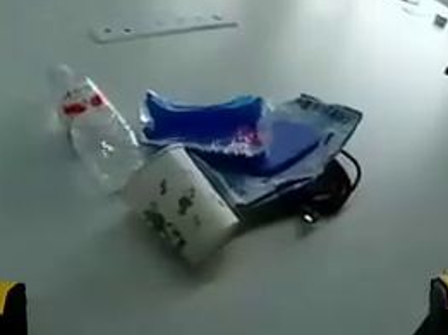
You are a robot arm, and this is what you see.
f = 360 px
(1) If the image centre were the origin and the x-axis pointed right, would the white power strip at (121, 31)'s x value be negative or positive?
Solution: negative
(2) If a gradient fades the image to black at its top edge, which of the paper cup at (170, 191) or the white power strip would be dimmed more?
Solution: the white power strip
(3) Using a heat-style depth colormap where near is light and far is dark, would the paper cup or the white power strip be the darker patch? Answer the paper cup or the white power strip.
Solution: the white power strip
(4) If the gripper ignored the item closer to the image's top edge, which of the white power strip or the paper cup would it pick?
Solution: the paper cup
